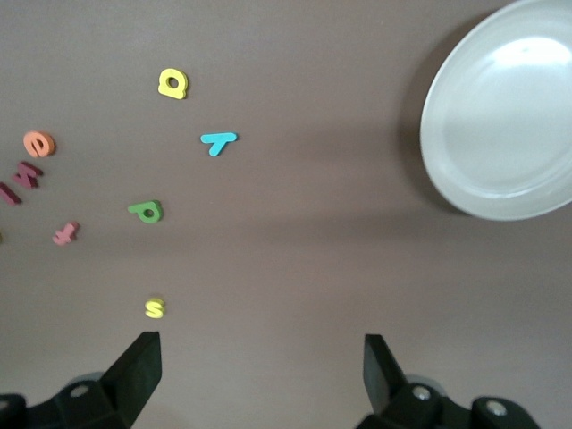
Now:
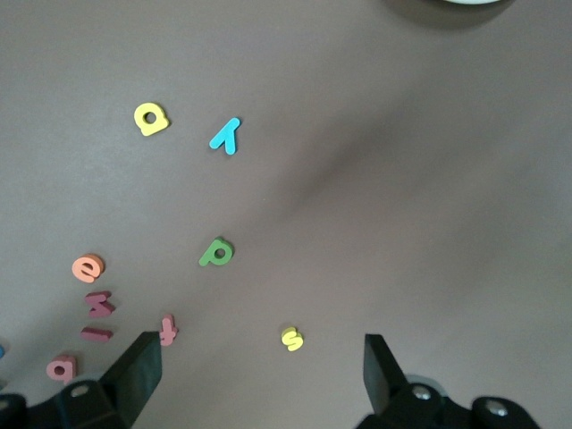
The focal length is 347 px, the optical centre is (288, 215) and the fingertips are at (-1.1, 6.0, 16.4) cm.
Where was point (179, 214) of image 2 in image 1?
[141, 163]
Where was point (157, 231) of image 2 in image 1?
[114, 161]
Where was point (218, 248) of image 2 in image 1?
[150, 209]
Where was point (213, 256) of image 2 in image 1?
[142, 211]
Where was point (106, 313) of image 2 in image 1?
[27, 185]
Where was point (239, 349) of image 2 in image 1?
[109, 285]
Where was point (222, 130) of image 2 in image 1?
[218, 134]
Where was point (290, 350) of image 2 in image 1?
[147, 315]
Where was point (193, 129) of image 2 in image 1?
[198, 115]
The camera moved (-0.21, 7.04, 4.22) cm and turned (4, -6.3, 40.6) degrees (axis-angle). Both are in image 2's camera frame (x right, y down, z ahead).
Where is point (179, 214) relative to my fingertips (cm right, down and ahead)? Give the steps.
In image 1: (141, 163)
Lens distortion: small
Corrected for the turn = (141, 163) rotated by (-4, 6.3, -40.6) degrees = (191, 278)
Parallax in y = 278 - 214 = 64 px
Pixels from centre = 278 - 215 = 63 px
Depth = (focal length * move down - pixels from centre * move ahead) / parallax = (347 * 7.04 - 63 * 4.22) / 64 = (2442.88 - 265.86) / 64 = 2177.02 / 64 = 34.0 cm
Right of the camera = (x - centre x) * depth / focal length = (179 - 288) * 34.0 / 347 = -10.7 cm
Down from the camera = (y - centre y) * depth / focal length = (214 - 215) * 34.0 / 347 = -0.1 cm
Offset = (right, down, depth) - fingertips = (-10.7, -0.1, 34.0) - (-1.1, 6.0, 16.4) = (-9.6, -6.1, 17.6) cm
Between the fingers? no
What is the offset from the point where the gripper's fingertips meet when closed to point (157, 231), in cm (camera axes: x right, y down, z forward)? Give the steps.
In image 1: (114, 161)
Lens distortion: small
Corrected for the turn = (114, 161) rotated by (-4, 6.3, -40.6) degrees = (171, 293)
Parallax in y = 293 - 231 = 62 px
Pixels from centre = 293 - 215 = 78 px
Depth = (focal length * move down - pixels from centre * move ahead) / parallax = (347 * 7.04 - 78 * 4.22) / 62 = (2442.88 - 329.16) / 62 = 2113.72 / 62 = 34.1 cm
Right of the camera = (x - centre x) * depth / focal length = (157 - 288) * 34.1 / 347 = -12.9 cm
Down from the camera = (y - centre y) * depth / focal length = (231 - 215) * 34.1 / 347 = 1.6 cm
Offset = (right, down, depth) - fingertips = (-12.9, 1.6, 34.1) - (-1.1, 6.0, 16.4) = (-11.8, -4.4, 17.7) cm
Between the fingers? no
